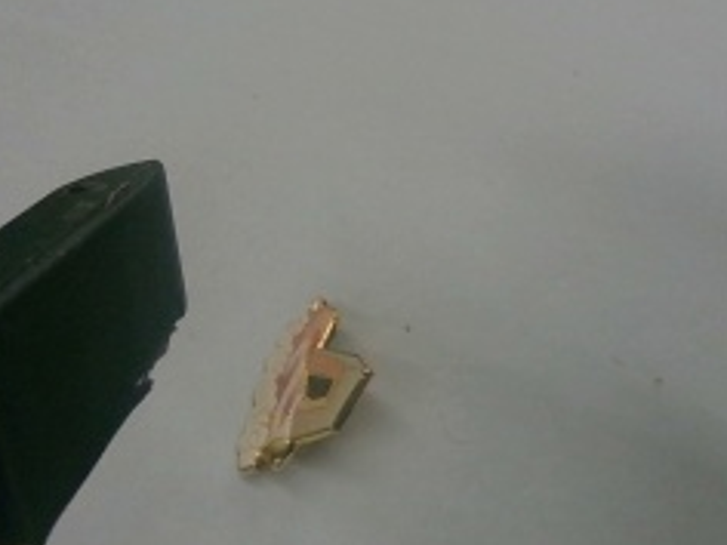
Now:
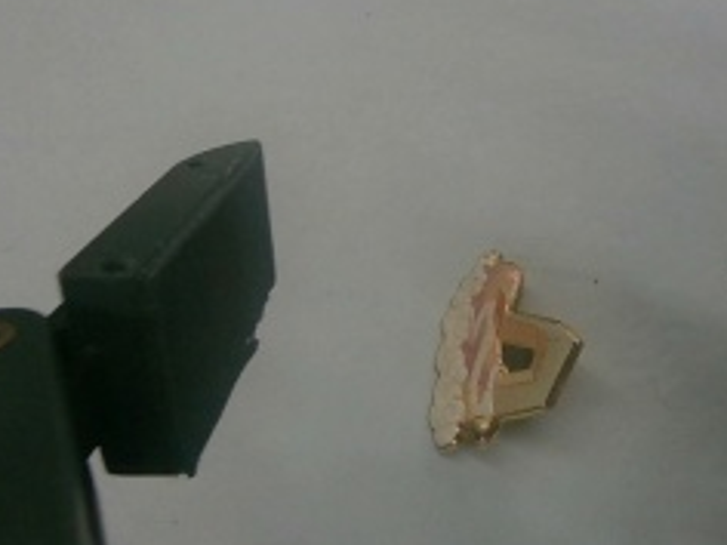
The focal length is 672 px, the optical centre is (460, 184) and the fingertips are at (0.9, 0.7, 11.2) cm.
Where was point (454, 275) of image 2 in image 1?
[286, 318]
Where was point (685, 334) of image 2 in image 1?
[476, 376]
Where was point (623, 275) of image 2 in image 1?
[431, 323]
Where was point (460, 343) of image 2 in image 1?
[275, 376]
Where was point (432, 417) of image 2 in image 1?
[240, 442]
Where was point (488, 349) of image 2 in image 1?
[296, 381]
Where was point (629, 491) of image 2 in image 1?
[405, 514]
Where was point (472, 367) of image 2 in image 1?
[281, 397]
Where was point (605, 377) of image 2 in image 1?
[399, 410]
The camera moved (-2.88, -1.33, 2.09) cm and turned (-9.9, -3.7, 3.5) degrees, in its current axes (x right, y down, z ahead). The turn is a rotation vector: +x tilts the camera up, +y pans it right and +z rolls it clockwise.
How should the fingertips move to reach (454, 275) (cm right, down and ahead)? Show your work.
Same point in image 1: (286, 318)
Lens distortion: small
Corrected for the turn = (286, 318) rotated by (9.9, 3.7, -3.5) degrees = (339, 208)
Shift in x = 339 - 454 = -115 px
Pixels from centre = 339 - 460 = -121 px
Depth = (focal length * move right - pixels from centre * move ahead) / shift = (672 * (-2.88) - (-121) * 2.09) / (-115) = (-1935.36 - (-252.89)) / (-115) = -1682.47 / (-115) = 14.6 cm
Right of the camera = (x - centre x) * depth / focal length = (454 - 460) * 14.6 / 672 = -0.1 cm
Down from the camera = (y - centre y) * depth / focal length = (275 - 184) * 14.6 / 672 = 2.0 cm
Offset = (right, down, depth) - fingertips = (-0.1, 2.0, 14.6) - (0.9, 0.7, 11.2) = (-1.0, 1.3, 3.4) cm
Would closing now pinch that exact spot? no
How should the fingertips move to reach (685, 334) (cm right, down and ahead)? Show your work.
Same point in image 1: (476, 376)
Lens distortion: small
Corrected for the turn = (476, 376) rotated by (9.9, 3.7, -3.5) degrees = (526, 253)
Shift in x = 526 - 685 = -159 px
Pixels from centre = 526 - 460 = 66 px
Depth = (focal length * move right - pixels from centre * move ahead) / shift = (672 * (-2.88) - 66 * 2.09) / (-159) = (-1935.36 - 137.94) / (-159) = -2073.3 / (-159) = 13.0 cm
Right of the camera = (x - centre x) * depth / focal length = (685 - 460) * 13.0 / 672 = 4.4 cm
Down from the camera = (y - centre y) * depth / focal length = (334 - 184) * 13.0 / 672 = 2.9 cm
Offset = (right, down, depth) - fingertips = (4.4, 2.9, 13.0) - (0.9, 0.7, 11.2) = (3.5, 2.2, 1.8) cm
Would closing now pinch that exact spot? no
